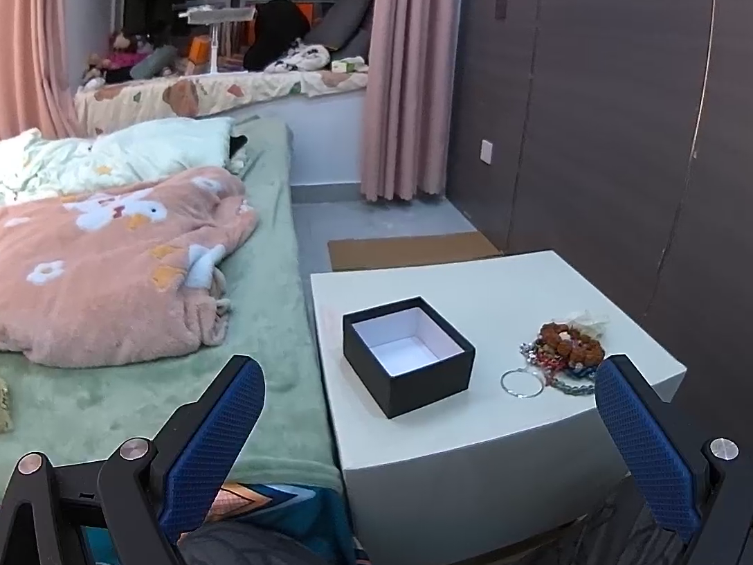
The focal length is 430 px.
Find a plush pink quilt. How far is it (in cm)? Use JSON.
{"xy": [113, 275], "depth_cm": 43.8}
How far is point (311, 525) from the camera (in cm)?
33.3
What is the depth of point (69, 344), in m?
0.358
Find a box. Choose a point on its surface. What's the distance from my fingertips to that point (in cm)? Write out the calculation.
Where the fingertips would meet: pixel (426, 347), depth ≈ 13.1 cm
Box: pixel (402, 347), depth ≈ 50.7 cm
Forward = object depth − fingertip depth = 50.7 − 13.1 = 37.6 cm
Right of the fingertips ≈ -3.0 cm
Down from the fingertips ≈ 10.0 cm
Straight-line distance = √(forward² + right² + down²) = √(37.6² + (-3.0)² + 10.0²) = 39.0 cm
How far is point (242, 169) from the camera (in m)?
1.074
